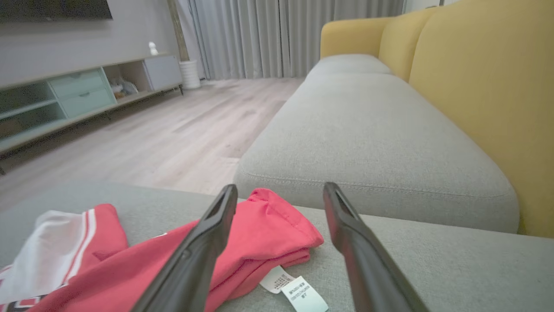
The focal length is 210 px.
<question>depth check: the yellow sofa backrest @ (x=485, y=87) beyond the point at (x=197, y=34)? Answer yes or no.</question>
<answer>No</answer>
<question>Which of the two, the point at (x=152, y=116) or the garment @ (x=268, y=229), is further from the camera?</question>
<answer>The point at (x=152, y=116) is further.</answer>
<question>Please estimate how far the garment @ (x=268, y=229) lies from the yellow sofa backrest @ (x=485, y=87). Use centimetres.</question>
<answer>Around 66.8 cm, point to point.</answer>
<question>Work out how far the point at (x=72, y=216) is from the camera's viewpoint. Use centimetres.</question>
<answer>Around 25.3 cm.</answer>
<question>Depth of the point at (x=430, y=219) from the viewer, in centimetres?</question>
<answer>About 36.5 cm from the camera.</answer>
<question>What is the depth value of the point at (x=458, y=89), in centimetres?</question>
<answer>I'd estimate 64.6 cm.</answer>
